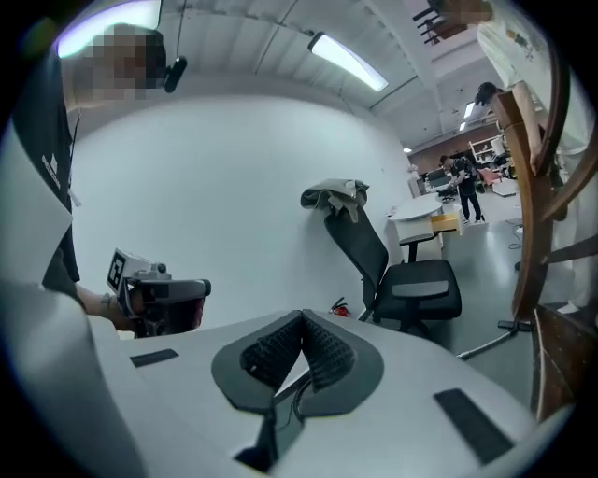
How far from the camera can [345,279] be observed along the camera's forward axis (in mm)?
1107

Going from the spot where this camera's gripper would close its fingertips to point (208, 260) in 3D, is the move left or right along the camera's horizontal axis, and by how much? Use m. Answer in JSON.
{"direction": "left", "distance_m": 0.474}

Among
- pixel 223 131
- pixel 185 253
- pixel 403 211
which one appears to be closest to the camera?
pixel 185 253

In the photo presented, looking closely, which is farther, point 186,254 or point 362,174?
point 362,174

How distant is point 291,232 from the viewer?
0.90 meters

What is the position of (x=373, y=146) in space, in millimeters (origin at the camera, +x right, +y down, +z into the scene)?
(1041, -1410, 1718)

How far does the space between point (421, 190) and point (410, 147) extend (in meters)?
3.71

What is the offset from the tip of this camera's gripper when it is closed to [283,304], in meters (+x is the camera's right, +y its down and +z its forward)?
(-0.111, 0.339, 0.719)

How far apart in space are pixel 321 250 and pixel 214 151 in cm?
96.5

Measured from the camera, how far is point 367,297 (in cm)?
75.4

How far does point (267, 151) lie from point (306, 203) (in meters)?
0.49

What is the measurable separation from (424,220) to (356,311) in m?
1.03

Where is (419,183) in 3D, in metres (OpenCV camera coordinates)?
(2.412, -1.207, 2.310)

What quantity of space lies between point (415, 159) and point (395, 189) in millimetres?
4946

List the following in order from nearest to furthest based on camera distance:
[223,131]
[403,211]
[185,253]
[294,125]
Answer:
[185,253]
[223,131]
[294,125]
[403,211]

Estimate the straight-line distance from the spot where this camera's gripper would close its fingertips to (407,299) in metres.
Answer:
0.64

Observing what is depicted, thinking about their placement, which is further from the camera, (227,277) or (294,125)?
(294,125)

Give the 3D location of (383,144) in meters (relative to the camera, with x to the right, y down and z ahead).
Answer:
(1.412, -1.703, 1.975)

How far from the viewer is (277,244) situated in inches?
33.34

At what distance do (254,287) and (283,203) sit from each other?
54.7 centimetres

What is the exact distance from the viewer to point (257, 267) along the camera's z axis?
2.526 feet

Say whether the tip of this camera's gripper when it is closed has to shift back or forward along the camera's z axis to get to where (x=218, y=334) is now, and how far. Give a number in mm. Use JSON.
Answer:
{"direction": "back", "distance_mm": 41}

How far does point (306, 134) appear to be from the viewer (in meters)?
1.06

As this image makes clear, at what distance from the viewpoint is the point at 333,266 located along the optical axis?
1050 mm

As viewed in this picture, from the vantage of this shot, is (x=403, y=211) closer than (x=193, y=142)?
No

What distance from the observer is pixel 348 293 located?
1.11m

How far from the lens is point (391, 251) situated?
1.57 meters
